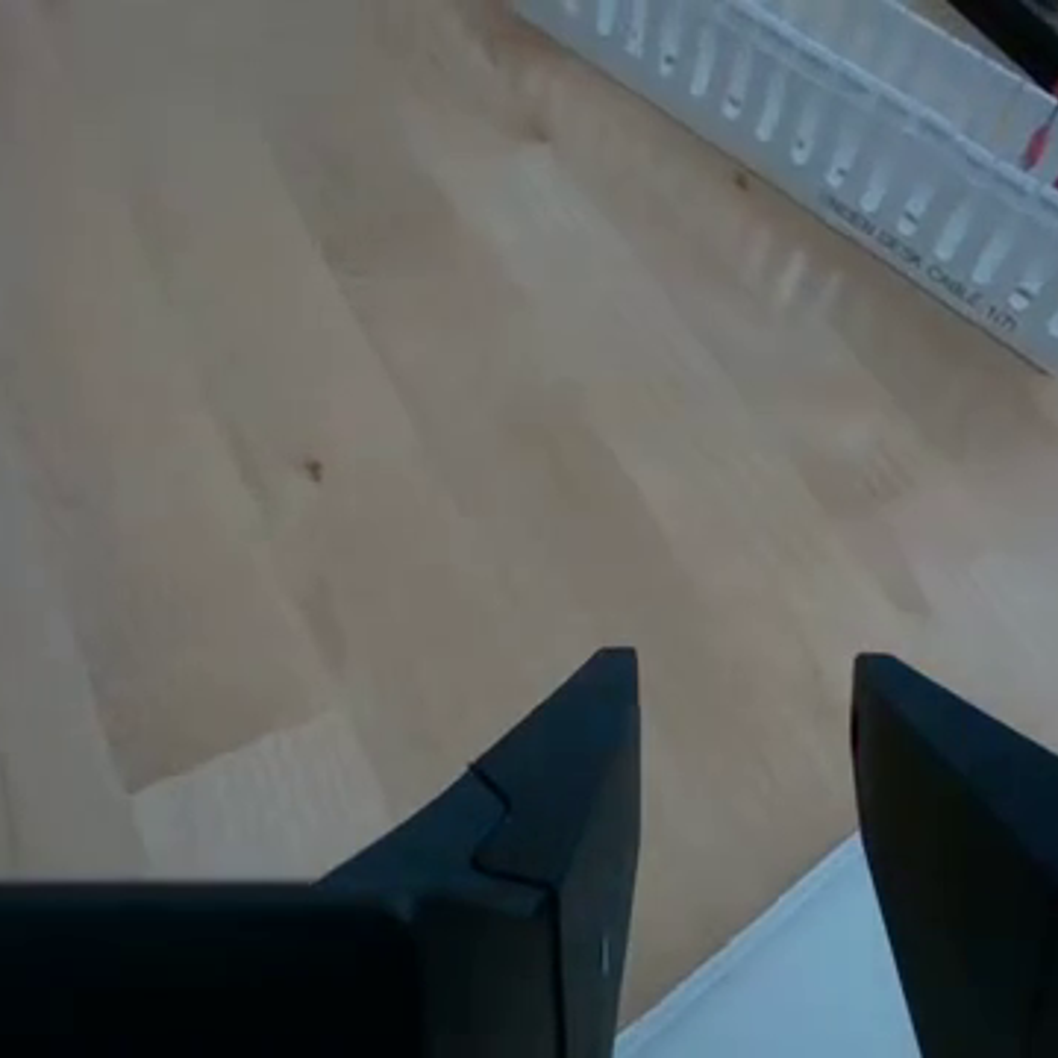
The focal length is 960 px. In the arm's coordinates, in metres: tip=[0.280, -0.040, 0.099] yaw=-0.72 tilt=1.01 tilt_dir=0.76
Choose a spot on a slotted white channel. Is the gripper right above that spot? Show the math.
Slotted white channel: at (968, 177)
Spot straight below the gripper: (629, 936)
Error right in the picture ~ 0.096 m
Error up in the picture ~ 0.211 m
Picture right, in the arm's axes = (cos(yaw), sin(yaw)) = (cos(-0.72), sin(-0.72)) = (0.752, -0.659)
Picture up, in the arm's axes = (-sin(yaw), cos(yaw)) = (0.659, 0.752)
Move = error right * picture right + error up * picture up = 0.096 * (0.752, -0.659) + 0.211 * (0.659, 0.752) = (0.211, 0.095) m
Target = tip + move = (0.280, -0.040) + (0.211, 0.095) = (0.491, 0.055) m
Distance to move = sqrt(0.211**2 + 0.095**2) = 0.231 m
Lined up (within 0.02 m)? 0.231 >= 0.02, so no
